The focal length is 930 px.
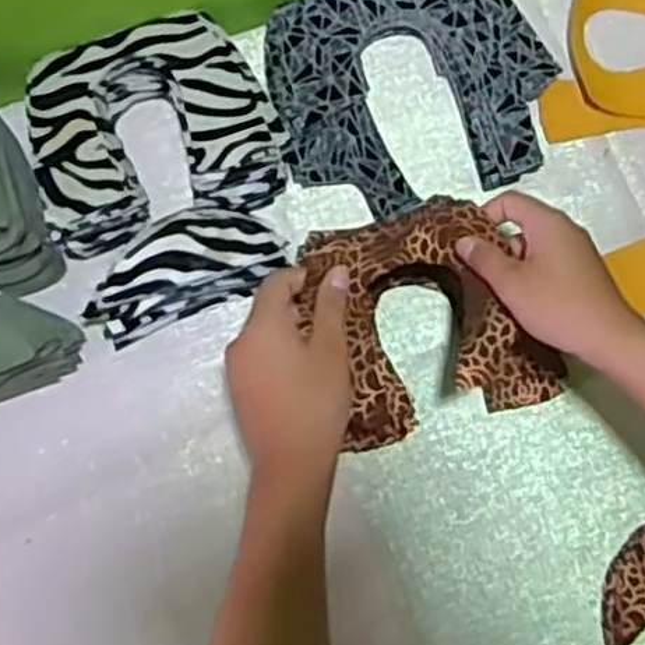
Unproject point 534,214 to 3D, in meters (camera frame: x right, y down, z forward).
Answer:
(0.124, -0.063, 0.531)

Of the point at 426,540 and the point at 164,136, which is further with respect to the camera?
the point at 164,136

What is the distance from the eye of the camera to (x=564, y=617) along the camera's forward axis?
0.60 metres

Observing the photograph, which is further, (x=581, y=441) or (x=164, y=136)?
(x=164, y=136)

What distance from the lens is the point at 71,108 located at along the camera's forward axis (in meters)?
0.64

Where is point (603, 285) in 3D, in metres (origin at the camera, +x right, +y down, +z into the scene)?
(0.159, -0.021, 0.513)

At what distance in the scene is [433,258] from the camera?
57.1 cm

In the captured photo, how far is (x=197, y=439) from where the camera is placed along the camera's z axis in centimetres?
65.3

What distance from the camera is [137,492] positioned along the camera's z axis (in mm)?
652

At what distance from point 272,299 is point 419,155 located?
0.19 meters

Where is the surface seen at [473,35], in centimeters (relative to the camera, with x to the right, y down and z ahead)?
(10.9, -20.8, 64.9)

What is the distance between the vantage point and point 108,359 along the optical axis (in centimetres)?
65.8

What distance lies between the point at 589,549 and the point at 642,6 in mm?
404

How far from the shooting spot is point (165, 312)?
25.52 inches

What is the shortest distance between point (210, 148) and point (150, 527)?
0.832 feet

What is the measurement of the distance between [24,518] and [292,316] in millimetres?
236

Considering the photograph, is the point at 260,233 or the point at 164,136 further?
the point at 164,136

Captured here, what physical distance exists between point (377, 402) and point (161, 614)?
21.9cm

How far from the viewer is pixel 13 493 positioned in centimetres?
64.3

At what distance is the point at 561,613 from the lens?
605 millimetres

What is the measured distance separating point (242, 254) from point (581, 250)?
0.21 m
